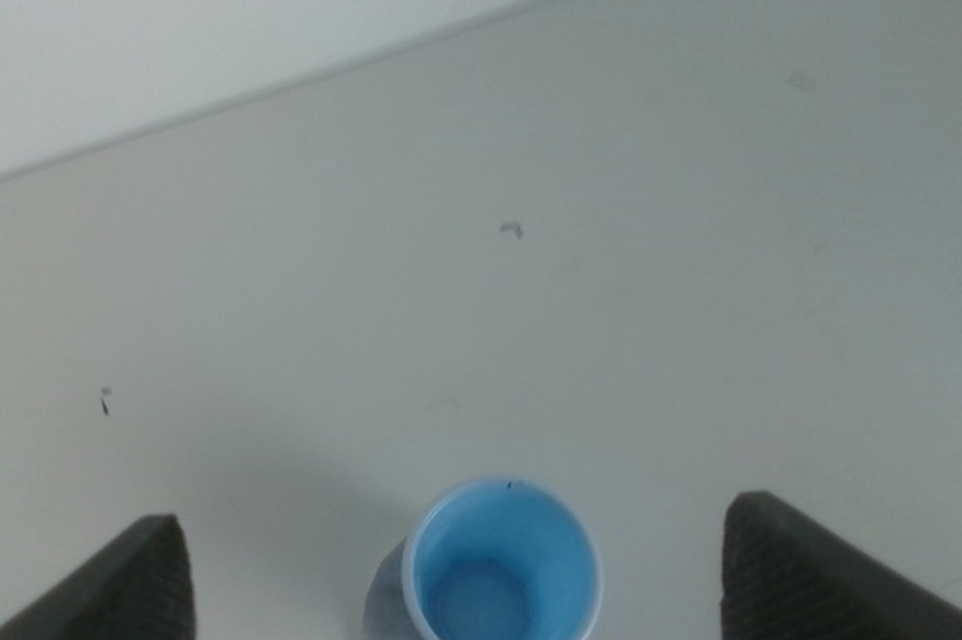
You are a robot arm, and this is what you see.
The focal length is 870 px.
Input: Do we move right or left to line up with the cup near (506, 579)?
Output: I'd say right.
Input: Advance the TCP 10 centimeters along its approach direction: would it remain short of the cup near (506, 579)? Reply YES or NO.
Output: YES
